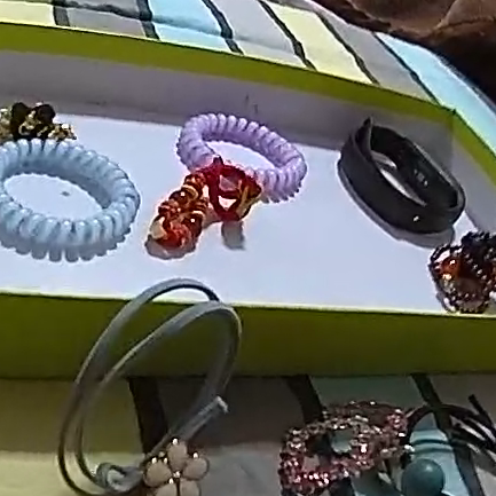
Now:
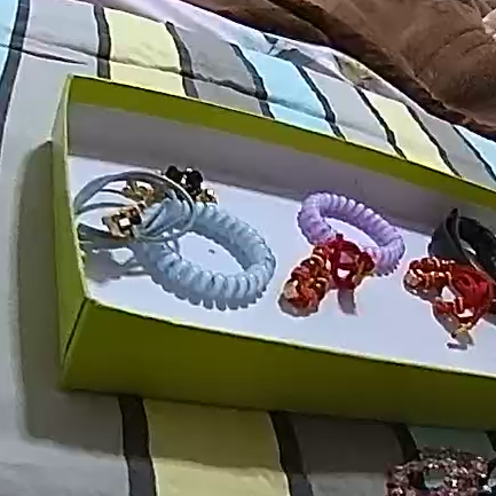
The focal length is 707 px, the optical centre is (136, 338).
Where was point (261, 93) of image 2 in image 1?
[146, 14]
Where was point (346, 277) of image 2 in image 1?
[230, 207]
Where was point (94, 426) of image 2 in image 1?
out of view
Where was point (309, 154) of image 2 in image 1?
[198, 73]
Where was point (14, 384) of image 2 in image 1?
out of view
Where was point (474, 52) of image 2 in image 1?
out of view
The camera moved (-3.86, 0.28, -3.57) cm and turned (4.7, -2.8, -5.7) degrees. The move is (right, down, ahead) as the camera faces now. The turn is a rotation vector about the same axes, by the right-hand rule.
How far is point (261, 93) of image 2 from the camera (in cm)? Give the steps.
Same point in image 1: (146, 14)
Lens distortion: too large to triangulate
Estimated depth ≈ 42.1 cm
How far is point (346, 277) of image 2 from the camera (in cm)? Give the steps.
Same point in image 1: (230, 207)
Lens distortion: too large to triangulate
Estimated depth ≈ 28.6 cm
